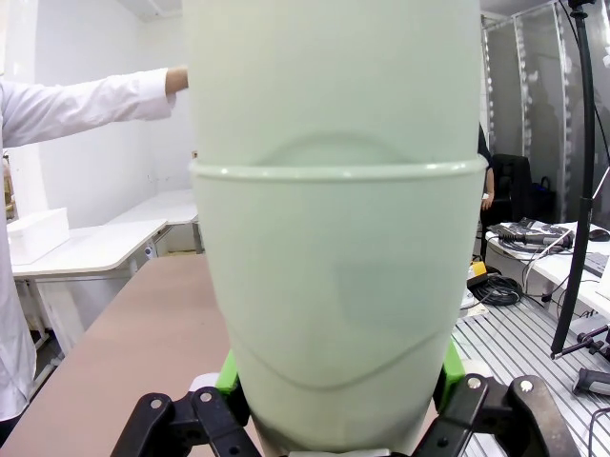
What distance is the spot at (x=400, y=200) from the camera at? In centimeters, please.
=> Estimated at 6 centimeters.
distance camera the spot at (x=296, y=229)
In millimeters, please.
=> I'd say 63 millimeters.
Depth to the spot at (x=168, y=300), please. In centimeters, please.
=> About 72 centimeters.
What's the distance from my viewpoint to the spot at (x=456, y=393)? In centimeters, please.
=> 9 centimeters from the camera.
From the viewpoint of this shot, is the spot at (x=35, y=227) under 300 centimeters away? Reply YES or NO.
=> YES
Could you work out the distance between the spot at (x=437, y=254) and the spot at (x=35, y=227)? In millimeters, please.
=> Around 1507 millimeters, point to point.
